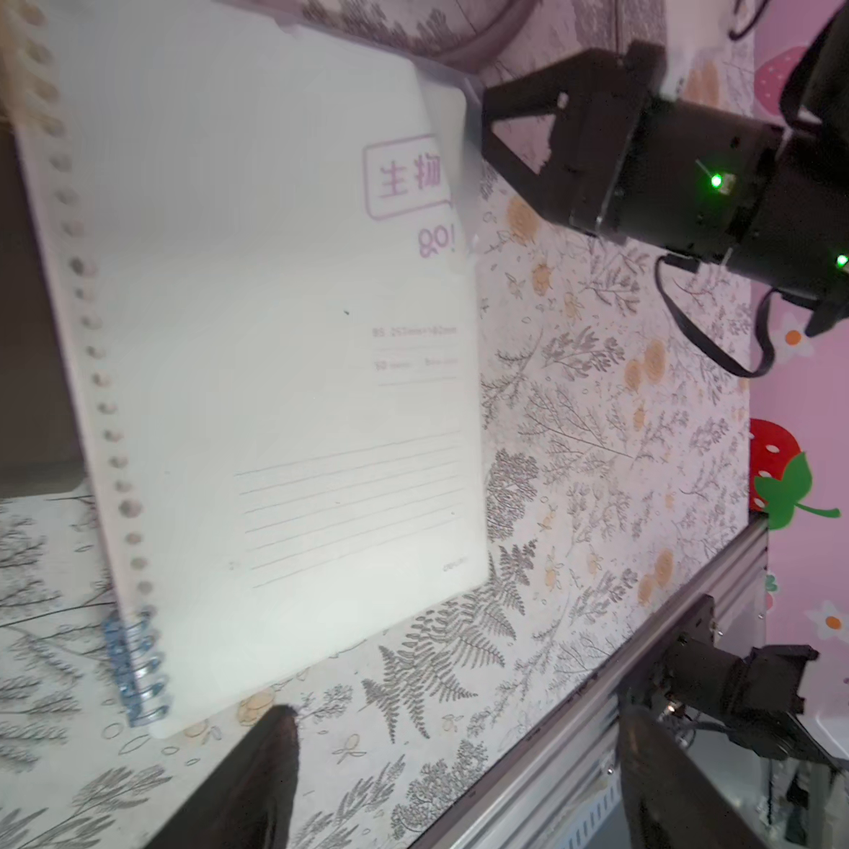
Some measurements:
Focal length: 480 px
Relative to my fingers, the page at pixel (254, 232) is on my left.
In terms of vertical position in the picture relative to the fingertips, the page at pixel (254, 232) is further up.
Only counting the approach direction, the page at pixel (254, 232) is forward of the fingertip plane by 0.163 m.
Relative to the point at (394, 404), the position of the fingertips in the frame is lower.
